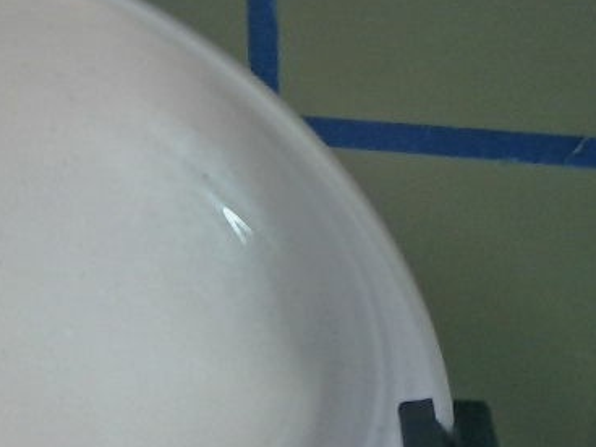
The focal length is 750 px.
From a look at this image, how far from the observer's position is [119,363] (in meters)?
0.201

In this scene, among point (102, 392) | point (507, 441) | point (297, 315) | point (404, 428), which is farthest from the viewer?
point (507, 441)

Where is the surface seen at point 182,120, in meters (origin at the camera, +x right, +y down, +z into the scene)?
(-0.024, -0.022, 0.162)

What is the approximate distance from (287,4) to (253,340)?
4.53 inches

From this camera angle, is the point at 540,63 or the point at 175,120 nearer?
the point at 175,120

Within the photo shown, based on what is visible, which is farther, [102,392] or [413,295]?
[102,392]

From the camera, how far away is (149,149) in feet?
0.560

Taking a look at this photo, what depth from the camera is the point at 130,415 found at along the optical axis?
207 mm

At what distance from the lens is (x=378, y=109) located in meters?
0.248

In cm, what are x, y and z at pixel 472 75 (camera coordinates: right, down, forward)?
(5.5, -4.7, 23.4)

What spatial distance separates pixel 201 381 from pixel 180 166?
2.29 inches

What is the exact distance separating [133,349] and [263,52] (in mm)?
108

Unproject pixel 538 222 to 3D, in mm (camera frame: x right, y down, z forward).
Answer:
(81, 0, 246)

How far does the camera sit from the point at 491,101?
0.235 metres

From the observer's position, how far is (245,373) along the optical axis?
191mm

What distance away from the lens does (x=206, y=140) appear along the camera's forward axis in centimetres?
16.3

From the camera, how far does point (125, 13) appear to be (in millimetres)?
148

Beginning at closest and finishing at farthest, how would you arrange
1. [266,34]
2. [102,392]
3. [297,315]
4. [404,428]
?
[404,428]
[297,315]
[102,392]
[266,34]

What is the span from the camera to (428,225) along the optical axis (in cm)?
25.8

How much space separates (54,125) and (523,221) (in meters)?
0.150

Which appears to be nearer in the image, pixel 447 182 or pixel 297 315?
pixel 297 315

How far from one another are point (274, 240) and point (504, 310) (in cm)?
12.3

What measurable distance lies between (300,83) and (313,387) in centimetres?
11.0
